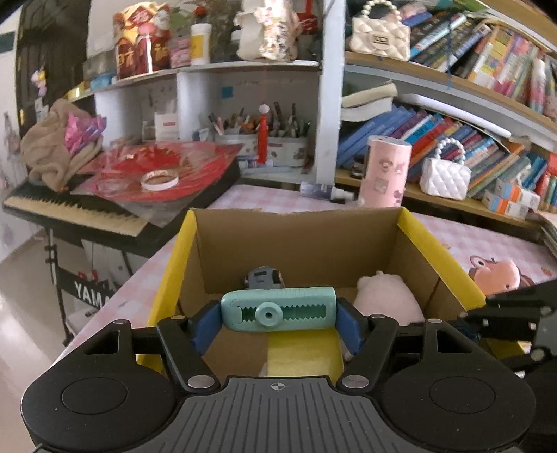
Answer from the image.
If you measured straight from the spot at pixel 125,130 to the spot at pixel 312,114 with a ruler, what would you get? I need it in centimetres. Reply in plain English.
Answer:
Close to 72.8 cm.
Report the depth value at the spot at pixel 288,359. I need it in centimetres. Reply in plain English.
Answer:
Maybe 13.0 cm.
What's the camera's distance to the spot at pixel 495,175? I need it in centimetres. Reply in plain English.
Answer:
50.9 cm or so.
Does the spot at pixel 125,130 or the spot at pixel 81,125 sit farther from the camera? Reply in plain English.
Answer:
The spot at pixel 125,130.
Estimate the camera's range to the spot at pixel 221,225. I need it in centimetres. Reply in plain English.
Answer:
I'd estimate 26.7 cm.
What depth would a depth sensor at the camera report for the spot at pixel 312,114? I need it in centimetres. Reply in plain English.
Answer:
The depth is 75.6 cm.
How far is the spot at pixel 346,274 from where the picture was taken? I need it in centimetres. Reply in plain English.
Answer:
About 31.3 cm.
